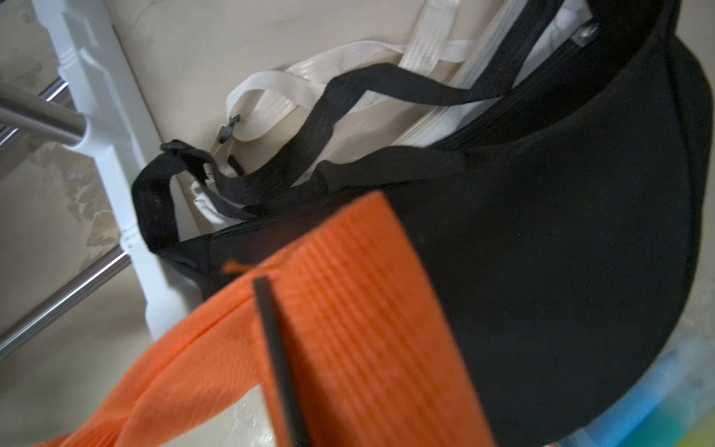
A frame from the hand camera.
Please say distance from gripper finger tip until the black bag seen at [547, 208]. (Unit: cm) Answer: 12.8
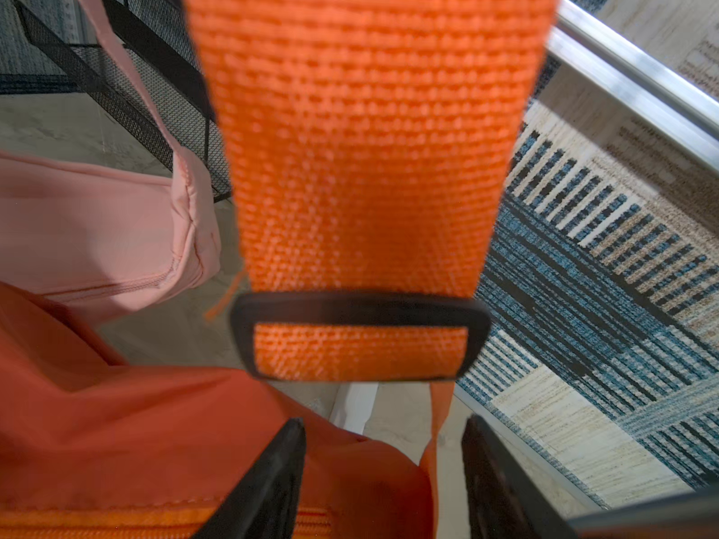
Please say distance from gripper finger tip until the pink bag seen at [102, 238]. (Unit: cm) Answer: 24.2
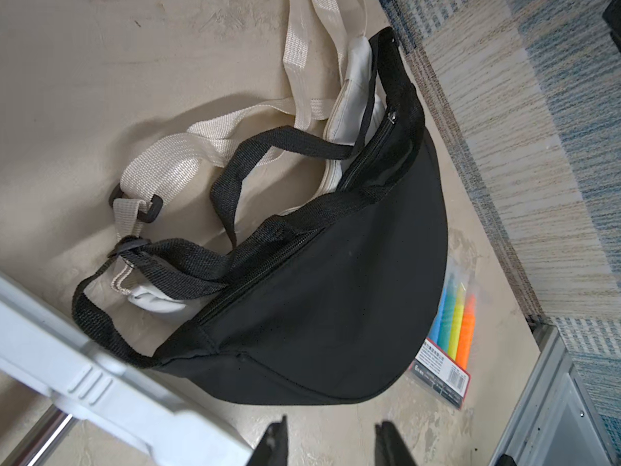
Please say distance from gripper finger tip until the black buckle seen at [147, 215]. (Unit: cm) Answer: 18.6
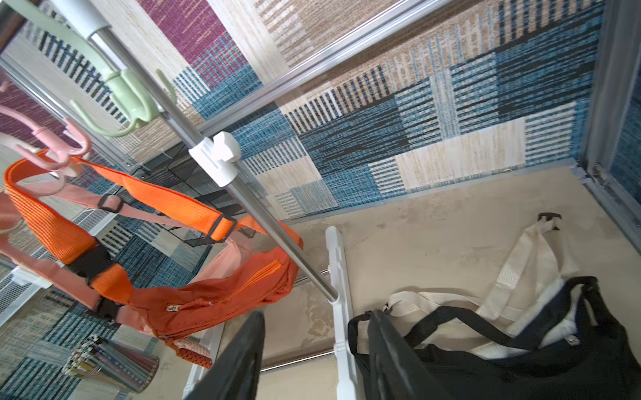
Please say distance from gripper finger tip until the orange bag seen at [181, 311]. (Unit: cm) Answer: 38.3
